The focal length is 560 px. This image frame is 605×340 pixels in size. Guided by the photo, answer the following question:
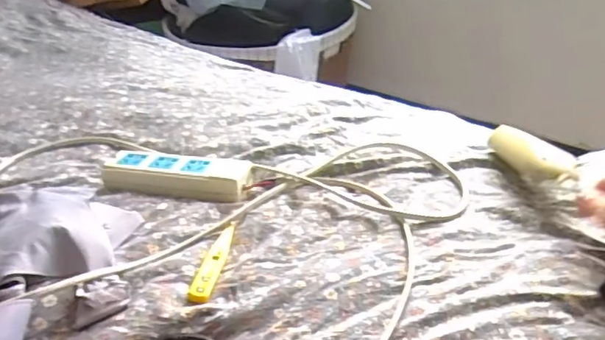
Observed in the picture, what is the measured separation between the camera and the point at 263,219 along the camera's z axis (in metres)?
0.615

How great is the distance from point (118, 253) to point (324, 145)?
0.305 metres

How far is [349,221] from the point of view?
0.587 meters

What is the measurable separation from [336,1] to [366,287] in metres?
1.194

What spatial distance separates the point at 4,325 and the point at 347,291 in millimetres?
296

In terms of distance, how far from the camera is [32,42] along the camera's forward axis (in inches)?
44.36

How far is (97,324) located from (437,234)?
1.092 ft

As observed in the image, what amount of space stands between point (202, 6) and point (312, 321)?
49.40 inches

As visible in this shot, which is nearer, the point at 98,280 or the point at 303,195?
the point at 98,280

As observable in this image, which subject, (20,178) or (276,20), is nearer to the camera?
(20,178)

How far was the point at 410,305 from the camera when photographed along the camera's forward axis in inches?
18.72

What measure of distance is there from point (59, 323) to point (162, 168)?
0.750 feet

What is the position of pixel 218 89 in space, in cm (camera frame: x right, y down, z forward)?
(-13.5, -12.9, 89.5)

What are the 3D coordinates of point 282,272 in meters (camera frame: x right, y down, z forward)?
(-0.019, 0.099, 0.537)

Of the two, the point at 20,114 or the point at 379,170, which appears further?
the point at 20,114

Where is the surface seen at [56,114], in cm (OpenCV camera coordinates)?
(-37.3, -8.4, 84.8)

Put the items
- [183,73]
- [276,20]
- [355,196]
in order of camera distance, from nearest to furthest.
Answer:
[355,196] < [183,73] < [276,20]

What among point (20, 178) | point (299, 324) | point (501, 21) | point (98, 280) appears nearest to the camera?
point (299, 324)

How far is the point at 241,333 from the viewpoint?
48.9 centimetres

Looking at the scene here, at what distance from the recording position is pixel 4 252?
530 mm

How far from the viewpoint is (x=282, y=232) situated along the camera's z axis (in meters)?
0.592

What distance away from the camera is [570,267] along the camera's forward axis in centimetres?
49.1

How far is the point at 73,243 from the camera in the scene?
550 mm
